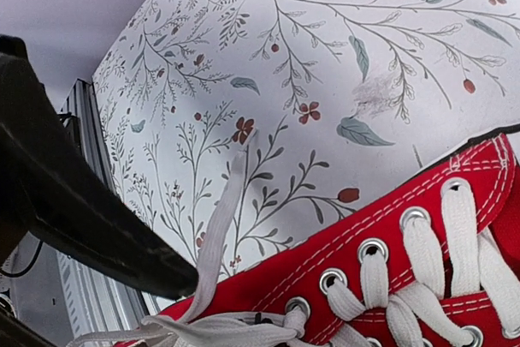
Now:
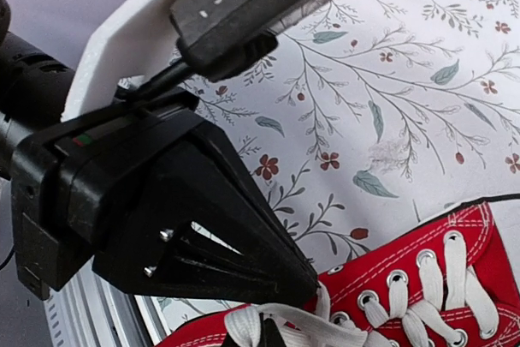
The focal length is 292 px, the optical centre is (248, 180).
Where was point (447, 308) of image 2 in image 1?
[453, 295]
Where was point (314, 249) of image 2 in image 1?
[297, 219]
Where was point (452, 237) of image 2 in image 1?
[454, 187]
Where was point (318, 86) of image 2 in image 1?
[292, 32]
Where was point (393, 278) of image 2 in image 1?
[367, 251]
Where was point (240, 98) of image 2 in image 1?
[216, 64]
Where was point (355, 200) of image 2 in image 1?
[341, 154]
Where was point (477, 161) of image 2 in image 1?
[493, 87]
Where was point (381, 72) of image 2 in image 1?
[360, 3]
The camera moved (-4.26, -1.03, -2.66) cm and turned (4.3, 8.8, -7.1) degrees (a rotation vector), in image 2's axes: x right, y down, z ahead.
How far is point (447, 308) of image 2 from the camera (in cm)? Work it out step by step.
Match in image 1: (453, 295)
Lens distortion: too large to triangulate
Depth ≈ 9.9 cm
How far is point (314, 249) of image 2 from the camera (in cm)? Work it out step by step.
Match in image 1: (297, 219)
Lens distortion: small
Corrected for the turn = (297, 219) rotated by (-4.3, -8.8, 7.1) degrees = (246, 244)
Parallax in x = 246 - 314 = -68 px
Pixels from centre = 246 - 248 = -2 px
Depth = (focal length * move right - pixels from centre * move ahead) / parallax = (292 * (-4.26) - (-2) * (-2.66)) / (-68) = (-1243.92 - 5.32) / (-68) = -1249.24 / (-68) = 18.4 cm
